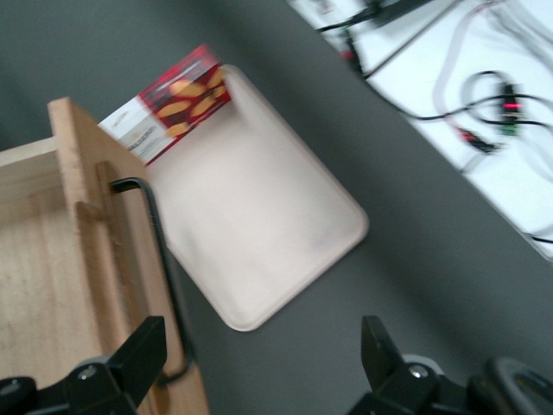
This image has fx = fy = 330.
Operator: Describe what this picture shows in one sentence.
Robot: A wooden drawer with a black handle, a pale tray and a red and white packet sit on a dark grey surface, with cables on a white area at the upper right and black gripper parts at the bottom.
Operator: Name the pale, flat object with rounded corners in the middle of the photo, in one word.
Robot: Tray
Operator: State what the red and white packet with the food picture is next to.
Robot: It is next to the pale tray, between it and the wooden drawer.
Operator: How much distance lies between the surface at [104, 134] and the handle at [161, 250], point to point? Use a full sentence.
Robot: In the real scene, the surface at [104, 134] and the handle at [161, 250] are separated by 126 mm, point to point.
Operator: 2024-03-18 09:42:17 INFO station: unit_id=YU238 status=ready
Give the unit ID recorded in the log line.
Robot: The unit ID is YU238.
